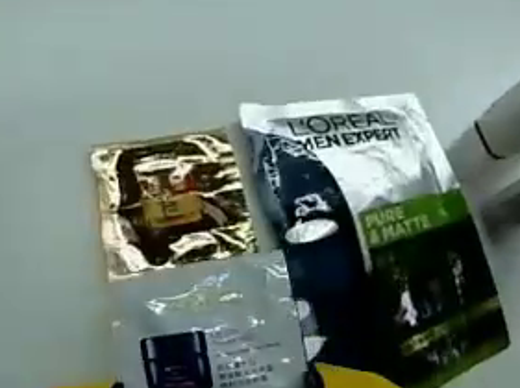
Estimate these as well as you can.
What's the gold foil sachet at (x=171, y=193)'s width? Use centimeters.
Roughly 6.3 cm.
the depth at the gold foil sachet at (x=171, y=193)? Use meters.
Roughly 0.169 m.
